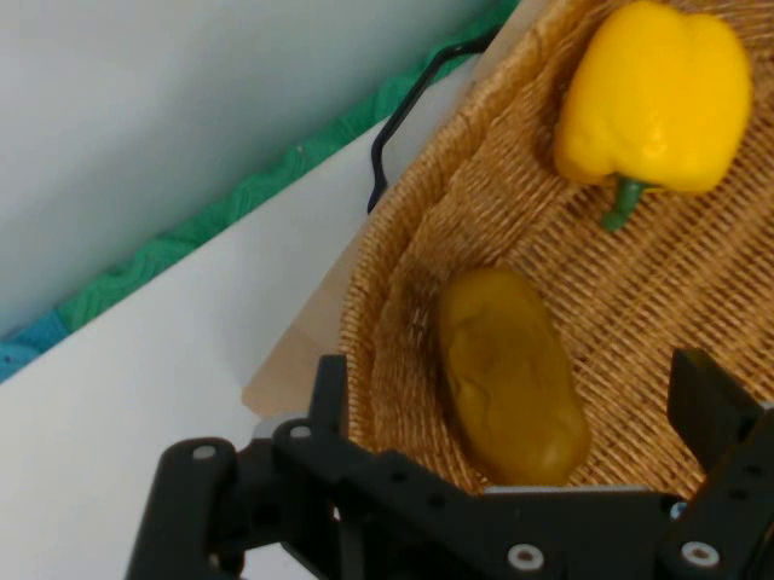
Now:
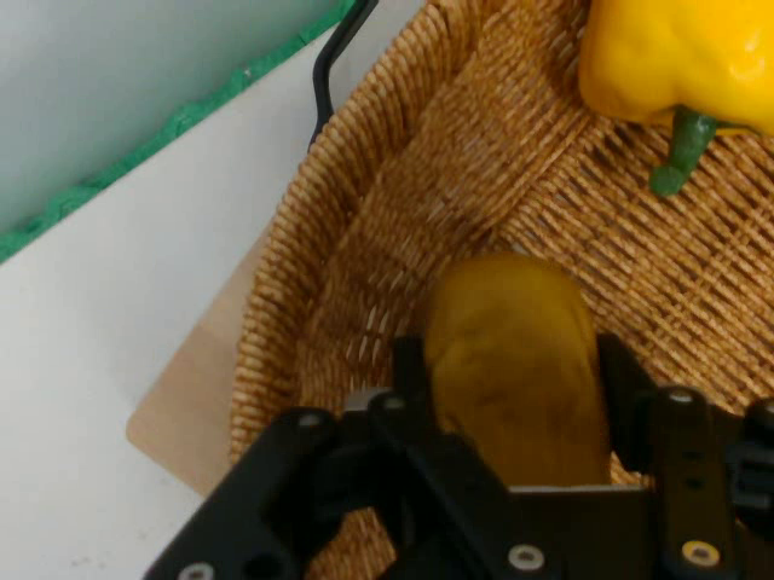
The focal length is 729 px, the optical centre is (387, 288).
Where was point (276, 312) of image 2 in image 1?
[364, 298]
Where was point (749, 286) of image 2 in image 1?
[676, 295]
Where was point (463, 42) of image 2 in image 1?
[478, 135]
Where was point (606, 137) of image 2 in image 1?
[575, 194]
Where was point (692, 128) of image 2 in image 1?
[627, 188]
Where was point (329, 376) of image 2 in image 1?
[390, 351]
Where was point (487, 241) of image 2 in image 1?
[495, 264]
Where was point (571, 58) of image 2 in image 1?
[550, 142]
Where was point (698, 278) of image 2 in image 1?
[641, 289]
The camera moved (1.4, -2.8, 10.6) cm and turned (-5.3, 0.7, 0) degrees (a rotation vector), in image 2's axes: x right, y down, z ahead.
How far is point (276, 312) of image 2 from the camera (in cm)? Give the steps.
Same point in image 1: (364, 298)
Lens distortion: small
With the camera's turn undone = (364, 298) rotated by (5.3, -0.7, 0) degrees = (355, 230)
Disparity in y = 230 - 312 = -82 px
Pixels from centre = 230 - 288 = -58 px
Depth = (focal length * move down - pixels from centre * move ahead) / disparity = (729 * (-2.8) - (-58) * 10.6) / (-82) = (-2041.2 - (-614.8)) / (-82) = -1426.4 / (-82) = 17.4 cm
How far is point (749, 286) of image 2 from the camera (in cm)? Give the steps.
Same point in image 1: (676, 295)
Lens distortion: small
With the camera's turn undone = (676, 295) rotated by (5.3, -0.7, 0) degrees = (667, 228)
Disparity in x = 667 - 749 = -82 px
Pixels from centre = 667 - 387 = 280 px
Depth = (focal length * move right - pixels from centre * move ahead) / disparity = (729 * 1.4 - 280 * 10.6) / (-82) = (1020.6 - 2968) / (-82) = -1947.4 / (-82) = 23.7 cm
